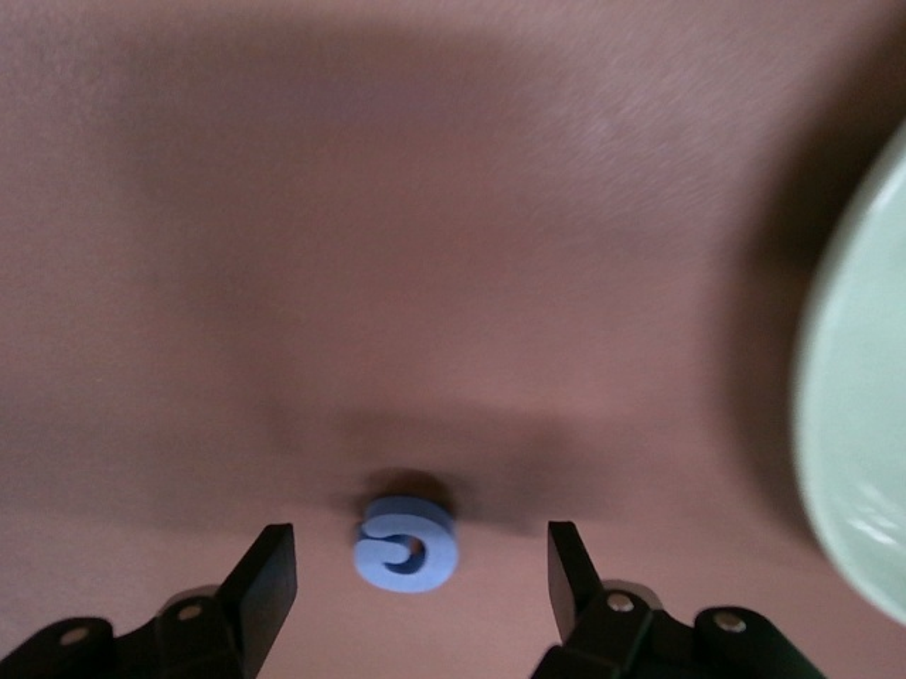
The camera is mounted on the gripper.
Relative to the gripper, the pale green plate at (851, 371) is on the right.
